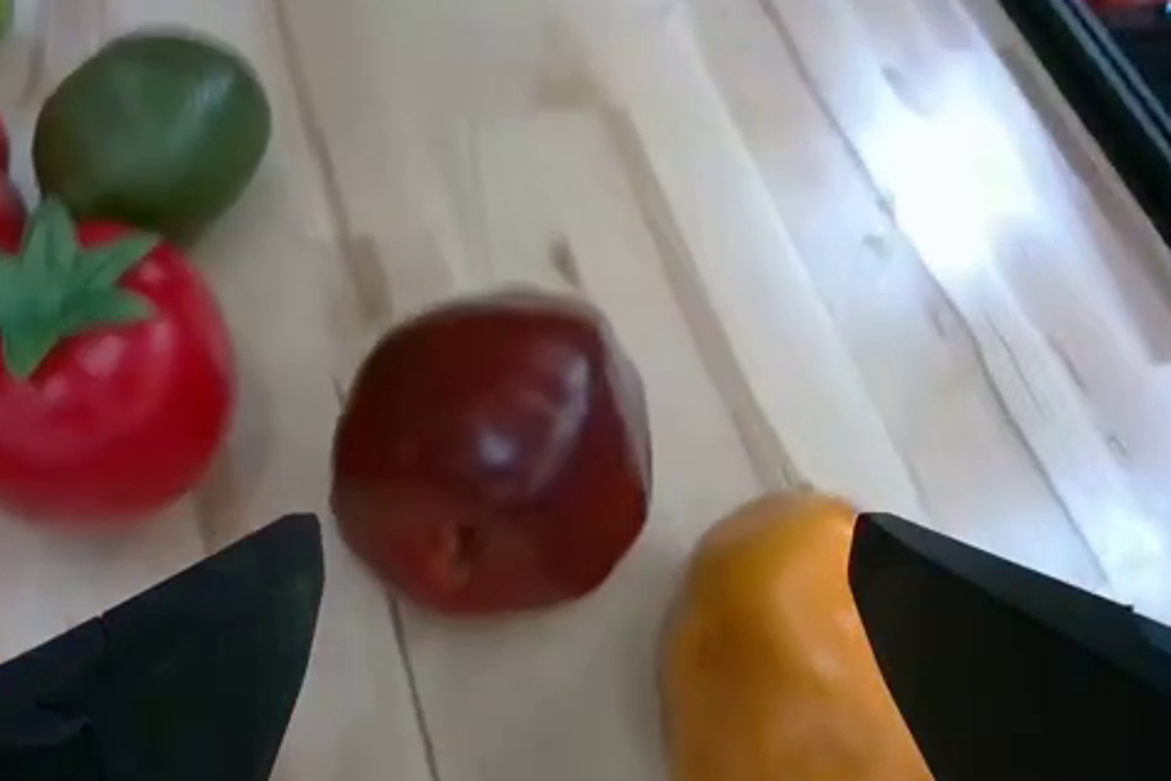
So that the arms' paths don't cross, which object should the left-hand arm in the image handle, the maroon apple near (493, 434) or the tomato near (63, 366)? the tomato
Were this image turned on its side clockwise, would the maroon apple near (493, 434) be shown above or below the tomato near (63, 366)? below
